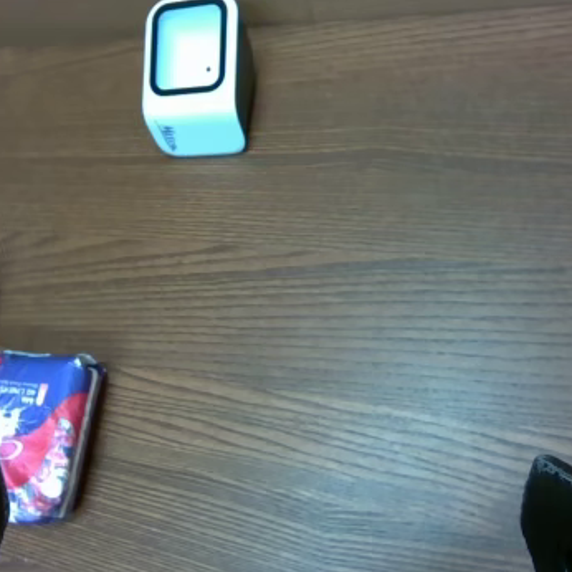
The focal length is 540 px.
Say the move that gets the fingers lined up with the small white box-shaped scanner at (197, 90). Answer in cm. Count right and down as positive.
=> (-5.8, -3.5)
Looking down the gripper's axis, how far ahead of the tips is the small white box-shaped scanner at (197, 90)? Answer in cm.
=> 42.3
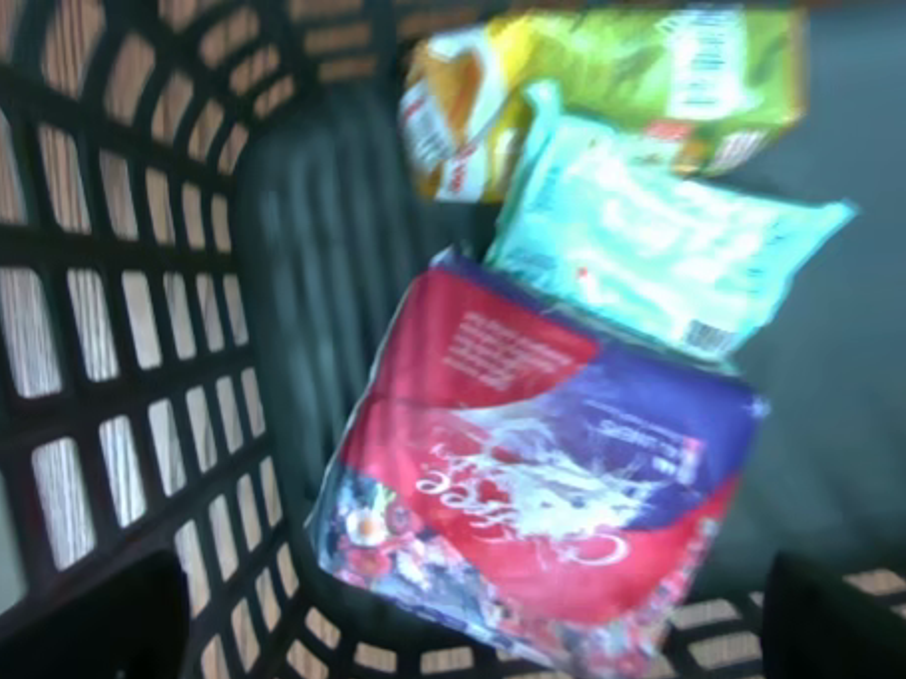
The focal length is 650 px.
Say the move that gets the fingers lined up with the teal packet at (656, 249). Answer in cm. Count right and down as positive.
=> (7.3, -0.3)
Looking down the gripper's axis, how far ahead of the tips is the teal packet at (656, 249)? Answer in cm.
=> 16.4
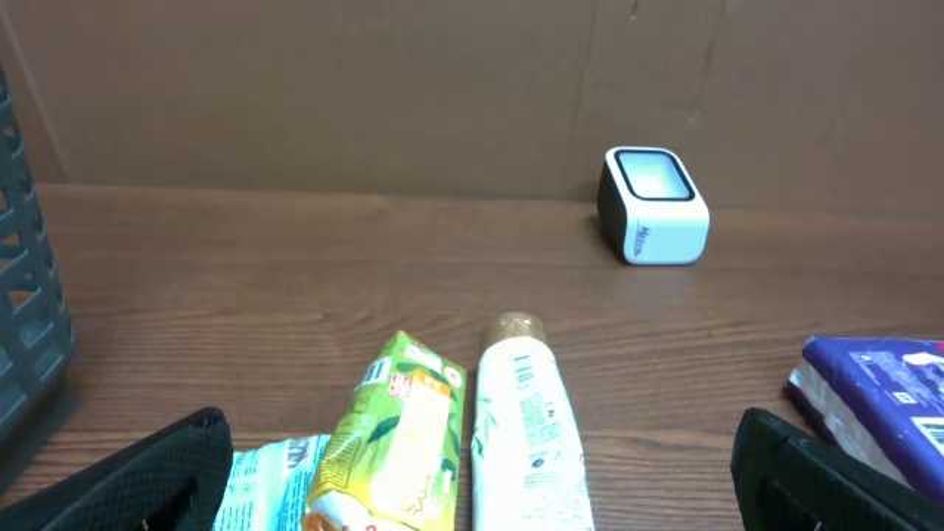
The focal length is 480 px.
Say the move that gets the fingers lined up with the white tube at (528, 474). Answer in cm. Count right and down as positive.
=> (2.8, 12.4)
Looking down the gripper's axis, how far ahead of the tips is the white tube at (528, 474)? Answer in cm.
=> 9.6
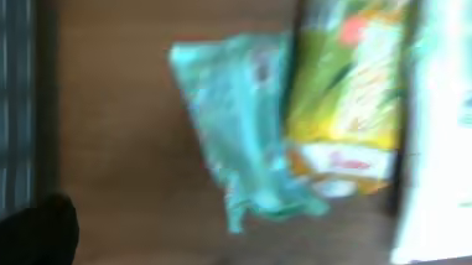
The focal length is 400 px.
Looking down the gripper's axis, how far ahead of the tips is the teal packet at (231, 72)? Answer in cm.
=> 16.0
